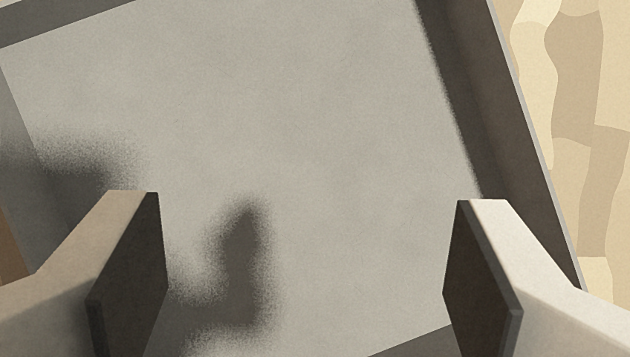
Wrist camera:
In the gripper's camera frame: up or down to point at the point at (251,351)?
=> Move the hand down.
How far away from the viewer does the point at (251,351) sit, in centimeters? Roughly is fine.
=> Estimated at 24 centimeters.
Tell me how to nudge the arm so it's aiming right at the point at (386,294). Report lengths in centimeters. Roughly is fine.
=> The move is 3 centimeters to the right and 10 centimeters down.
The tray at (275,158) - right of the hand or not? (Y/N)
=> N
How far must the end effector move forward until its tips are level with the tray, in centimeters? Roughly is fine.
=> 12 centimeters.
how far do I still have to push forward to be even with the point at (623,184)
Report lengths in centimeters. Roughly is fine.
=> About 13 centimeters along the axis.
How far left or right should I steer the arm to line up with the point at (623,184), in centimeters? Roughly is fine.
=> Should be 14 centimeters to the right.
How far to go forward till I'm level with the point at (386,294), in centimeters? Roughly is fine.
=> It's 11 centimeters.
